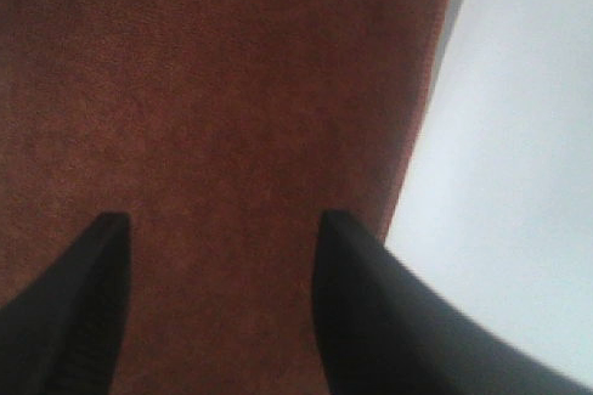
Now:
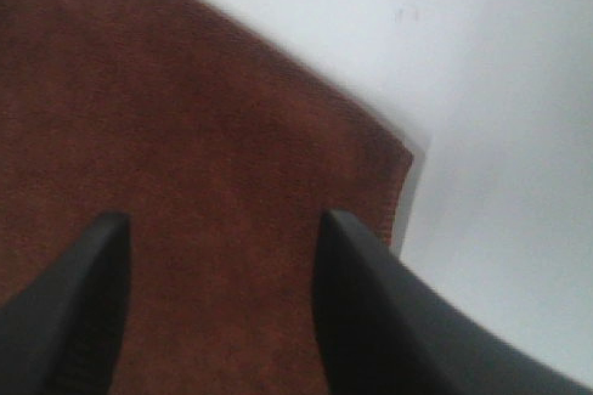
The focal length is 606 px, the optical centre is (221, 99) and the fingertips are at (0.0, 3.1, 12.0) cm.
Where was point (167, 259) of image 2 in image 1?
[262, 30]
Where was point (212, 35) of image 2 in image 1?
out of view
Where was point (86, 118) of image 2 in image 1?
out of view
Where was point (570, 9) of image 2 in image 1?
out of view
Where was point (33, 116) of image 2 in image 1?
out of view
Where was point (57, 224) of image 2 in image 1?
[174, 5]
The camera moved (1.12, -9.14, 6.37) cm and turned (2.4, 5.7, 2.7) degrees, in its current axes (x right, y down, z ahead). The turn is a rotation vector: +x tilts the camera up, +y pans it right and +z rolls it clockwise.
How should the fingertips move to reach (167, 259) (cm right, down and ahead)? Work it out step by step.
In image 1: (262, 30)
Lens distortion: small
With the camera's turn undone = (262, 30) rotated by (-2.4, -5.7, -2.7) degrees = (199, 55)
Disparity in y = 55 - 259 = -204 px
Pixels from centre = 55 - 99 = -44 px
Depth = (focal length × move down - pixels from centre × move ahead) / disparity = (606 × (-9.14) - (-44) × 6.37) / (-204) = (-5538.84 - (-280.28)) / (-204) = -5258.56 / (-204) = 25.8 cm
Right of the camera = (x - centre x) × depth / focal length = (167 - 221) × 25.8 / 606 = -2.3 cm
Down from the camera = (y - centre y) × depth / focal length = (259 - 99) × 25.8 / 606 = 6.8 cm
From the fingertips = (right, down, depth) - fingertips = (-2.3, 6.8, 25.8) - (0.0, 3.1, 12.0) = (-2.3, 3.7, 13.8) cm
Between the fingers? no
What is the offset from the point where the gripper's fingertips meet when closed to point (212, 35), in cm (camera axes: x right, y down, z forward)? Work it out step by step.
In image 1: out of view, so can't triangulate
Estimated depth ≈ 25.9 cm
Right of the camera = (x - centre x) × depth / focal length = (212 - 221) × 25.9 / 606 = -0.4 cm
Down from the camera = (y - centre y) × depth / focal length = (35 - 99) × 25.9 / 606 = -2.7 cm
From the fingertips = (right, down, depth) - fingertips = (-0.4, -2.7, 25.9) - (0.0, 3.1, 12.0) = (-0.4, -5.8, 13.9) cm
Between the fingers? no
